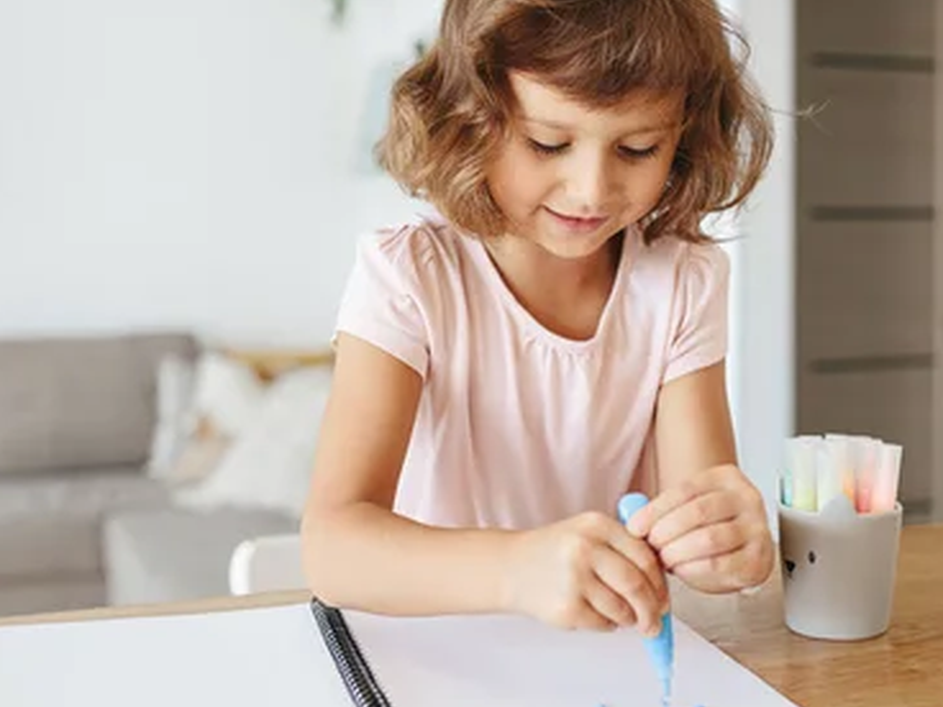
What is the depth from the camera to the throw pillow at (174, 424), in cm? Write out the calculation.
Edge pixels: (173, 353), (161, 478)
True span parallel to the image plane ≈ 37.0 cm
Span in the image = √((173 − 161)² + (478 − 353)²) = 126 px
Focal length ≈ 1370 px
Distance = focal length × true span / span in the image = 1370 × 37.0 / 126 = 402.3 cm
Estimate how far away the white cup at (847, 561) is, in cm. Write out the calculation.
Edge pixels: (841, 499), (841, 641)
True span parallel to the image plane ≈ 9.5 cm
Span in the image = 641 − 499 = 142 px
Distance = focal length × true span / span in the image = 1370 × 9.5 / 142 = 91.7 cm
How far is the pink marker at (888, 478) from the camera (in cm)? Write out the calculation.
Edge pixels: (890, 443), (883, 512)
True span parallel to the image plane ≈ 4.8 cm
Span in the image = √((890 − 883)² + (512 − 443)²) = 69 px
Distance = focal length × true span / span in the image = 1370 × 4.8 / 69 = 95.3 cm
